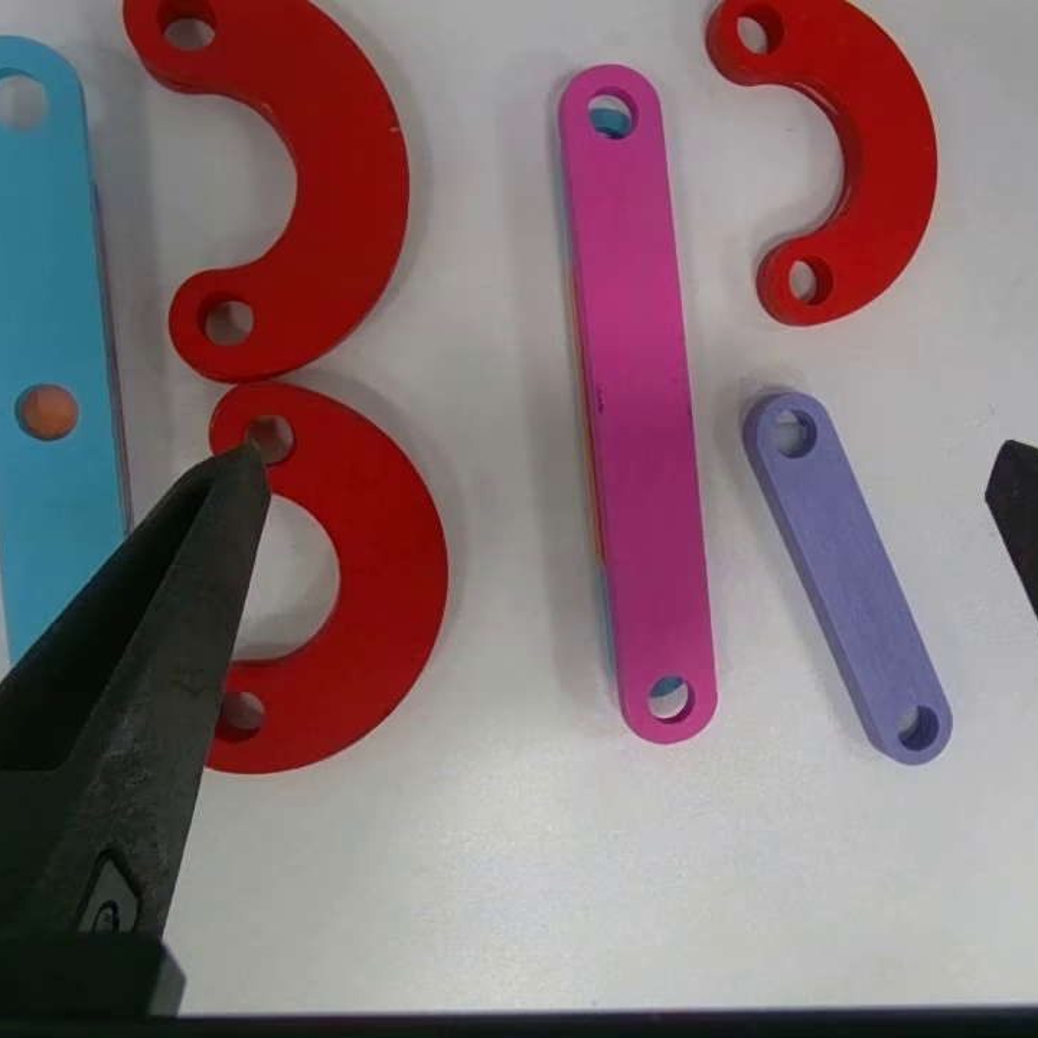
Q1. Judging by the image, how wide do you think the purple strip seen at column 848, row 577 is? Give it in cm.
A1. It's about 2.0 centimetres across.

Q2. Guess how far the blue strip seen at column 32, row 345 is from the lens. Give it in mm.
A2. 153 millimetres or so.

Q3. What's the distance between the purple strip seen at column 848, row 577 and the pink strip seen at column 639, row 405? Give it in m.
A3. I'd say 0.059 metres.

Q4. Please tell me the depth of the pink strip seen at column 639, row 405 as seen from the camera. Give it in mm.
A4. Approximately 183 millimetres.

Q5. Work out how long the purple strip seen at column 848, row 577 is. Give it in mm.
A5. That's around 88 millimetres.

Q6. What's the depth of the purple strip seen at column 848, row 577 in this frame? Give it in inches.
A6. Its depth is about 7.8 inches.

